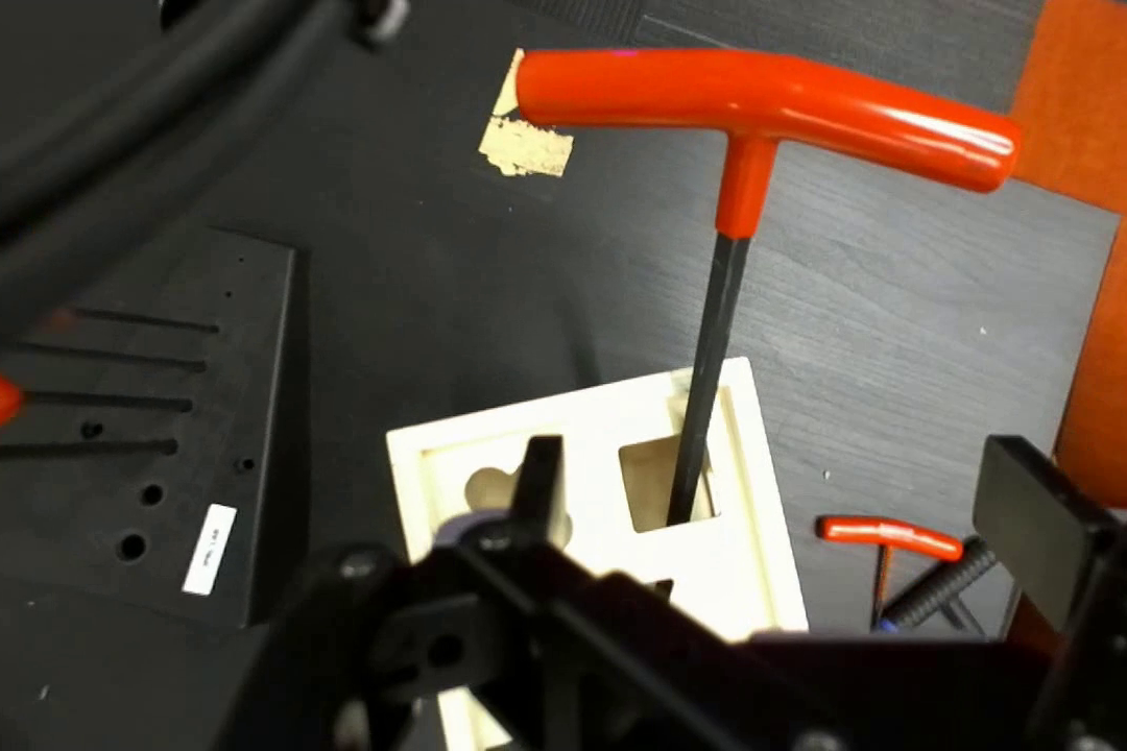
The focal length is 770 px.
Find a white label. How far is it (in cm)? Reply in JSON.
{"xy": [210, 549], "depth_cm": 36.9}
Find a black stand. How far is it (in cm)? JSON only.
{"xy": [78, 522], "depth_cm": 36.9}
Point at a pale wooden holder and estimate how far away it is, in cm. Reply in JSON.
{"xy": [594, 450], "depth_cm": 29.2}
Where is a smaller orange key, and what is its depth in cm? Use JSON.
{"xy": [891, 534], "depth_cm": 41.7}
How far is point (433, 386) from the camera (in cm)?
41.9
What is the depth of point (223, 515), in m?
0.373
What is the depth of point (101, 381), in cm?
39.1
